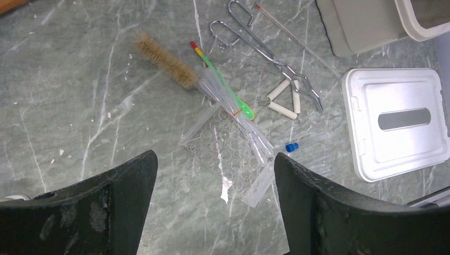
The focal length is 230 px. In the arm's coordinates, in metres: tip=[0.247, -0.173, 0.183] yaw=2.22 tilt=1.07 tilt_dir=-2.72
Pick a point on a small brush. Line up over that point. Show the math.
Small brush: pixel (167, 63)
Spot straight below the gripper: (171, 157)
Gap right in the picture ≈ -0.015 m
Gap up in the picture ≈ 0.121 m
Picture right, in the arm's axes = (cos(yaw), sin(yaw)) = (cos(2.22), sin(2.22)) = (-0.605, 0.797)
Picture up, in the arm's axes = (-sin(yaw), cos(yaw)) = (-0.797, -0.605)
Move = gap right × picture right + gap up × picture up = -0.015 × (-0.605, 0.797) + 0.121 × (-0.797, -0.605) = (-0.087, -0.085) m
Goal = tip + move = (0.247, -0.173) + (-0.087, -0.085) = (0.160, -0.258) m
Length of the move = √((-0.087)² + (-0.085)²) = 0.122 m
Lined up already (within 0.02 m)? 0.122 ≥ 0.02, so no
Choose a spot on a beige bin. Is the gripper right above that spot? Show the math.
Beige bin: pixel (366, 23)
Spot straight below the gripper: (171, 157)
Gap right in the picture ≈ 0.266 m
Gap up in the picture ≈ 0.205 m
Picture right, in the arm's axes = (cos(yaw), sin(yaw)) = (cos(2.22), sin(2.22)) = (-0.605, 0.797)
Picture up, in the arm's axes = (-sin(yaw), cos(yaw)) = (-0.797, -0.605)
Move = gap right × picture right + gap up × picture up = 0.266 × (-0.605, 0.797) + 0.205 × (-0.797, -0.605) = (-0.324, 0.088) m
Goal = tip + move = (0.247, -0.173) + (-0.324, 0.088) = (-0.077, -0.085) m
Length of the move = √((-0.324)² + 0.088²) = 0.336 m
Lined up (within 0.02 m)? 0.336 ≥ 0.02, so no
